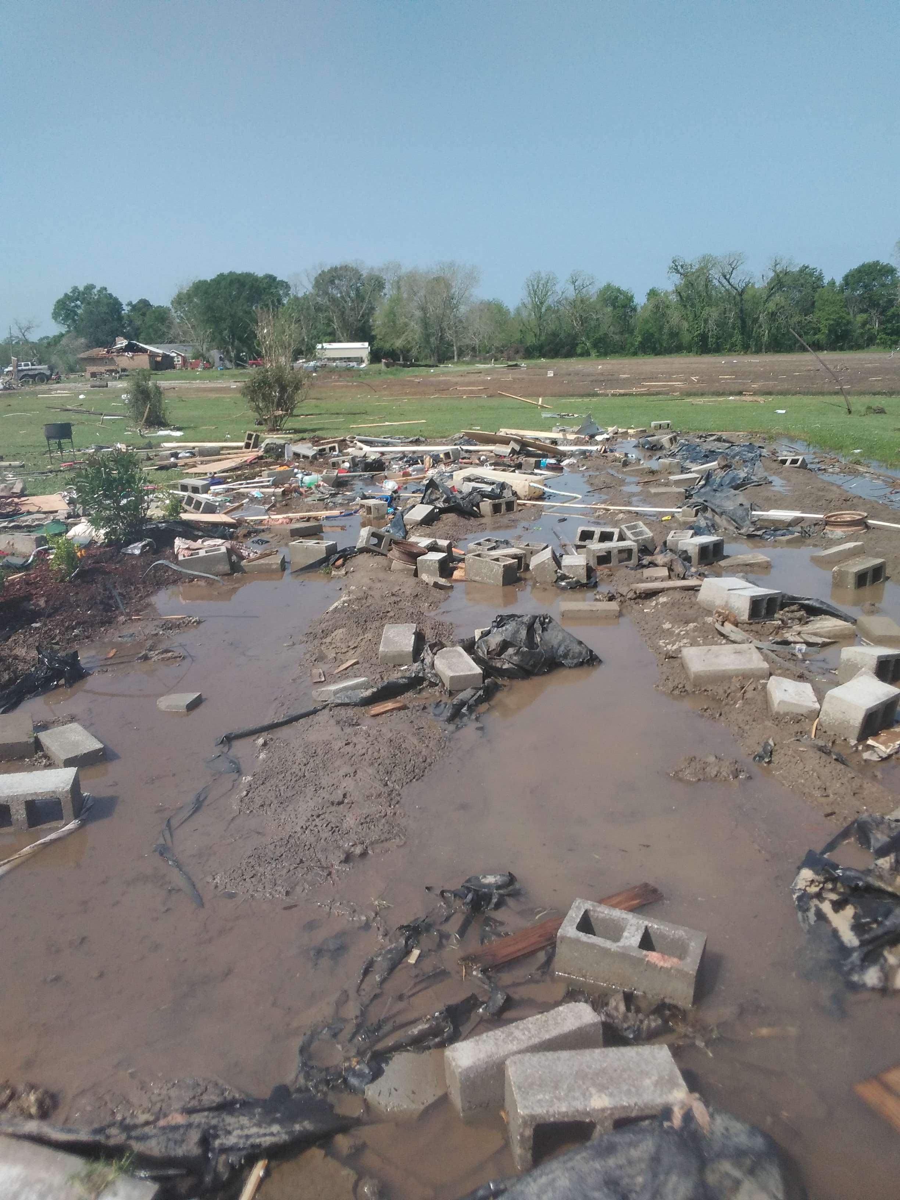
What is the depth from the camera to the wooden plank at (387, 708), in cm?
676.6
